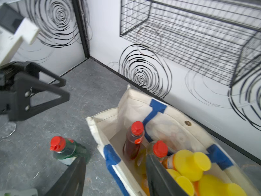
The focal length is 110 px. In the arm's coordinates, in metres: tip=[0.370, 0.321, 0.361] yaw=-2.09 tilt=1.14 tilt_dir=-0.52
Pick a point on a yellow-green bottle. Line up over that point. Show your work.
Yellow-green bottle: at (159, 149)
Going straight down, the gripper lands at: (115, 176)
Gap right in the picture ≈ 0.096 m
Gap up in the picture ≈ 0.047 m
Picture right, in the arm's axes = (cos(yaw), sin(yaw)) = (cos(-2.09), sin(-2.09)) = (-0.496, -0.868)
Picture up, in the arm's axes = (-sin(yaw), cos(yaw)) = (0.868, -0.496)
Move = gap right × picture right + gap up × picture up = 0.096 × (-0.496, -0.868) + 0.047 × (0.868, -0.496) = (-0.007, -0.107) m
Goal = tip + move = (0.370, 0.321) + (-0.007, -0.107) = (0.363, 0.214) m
Distance to move = √((-0.007)² + (-0.107)²) = 0.107 m
Already lined up (within 0.02 m)? 0.107 ≥ 0.02, so no
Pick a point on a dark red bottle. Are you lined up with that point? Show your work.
Dark red bottle: at (134, 142)
Going straight down, the gripper lands at: (115, 176)
Gap right in the picture ≈ 0.048 m
Gap up in the picture ≈ 0.073 m
Picture right, in the arm's axes = (cos(yaw), sin(yaw)) = (cos(-2.09), sin(-2.09)) = (-0.496, -0.868)
Picture up, in the arm's axes = (-sin(yaw), cos(yaw)) = (0.868, -0.496)
Move = gap right × picture right + gap up × picture up = 0.048 × (-0.496, -0.868) + 0.073 × (0.868, -0.496) = (0.040, -0.078) m
Goal = tip + move = (0.370, 0.321) + (0.040, -0.078) = (0.410, 0.243) m
Distance to move = √(0.040² + (-0.078)²) = 0.088 m
Lined up (within 0.02 m)? 0.088 ≥ 0.02, so no
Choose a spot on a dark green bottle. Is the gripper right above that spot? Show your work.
Dark green bottle: at (67, 149)
Going straight down, the gripper lands at: (115, 176)
Gap right in the picture ≈ -0.120 m
Gap up in the picture ≈ 0.053 m
Picture right, in the arm's axes = (cos(yaw), sin(yaw)) = (cos(-2.09), sin(-2.09)) = (-0.496, -0.868)
Picture up, in the arm's axes = (-sin(yaw), cos(yaw)) = (0.868, -0.496)
Move = gap right × picture right + gap up × picture up = -0.120 × (-0.496, -0.868) + 0.053 × (0.868, -0.496) = (0.106, 0.078) m
Goal = tip + move = (0.370, 0.321) + (0.106, 0.078) = (0.476, 0.399) m
Distance to move = √(0.106² + 0.078²) = 0.132 m
Lined up (within 0.02 m)? 0.132 ≥ 0.02, so no
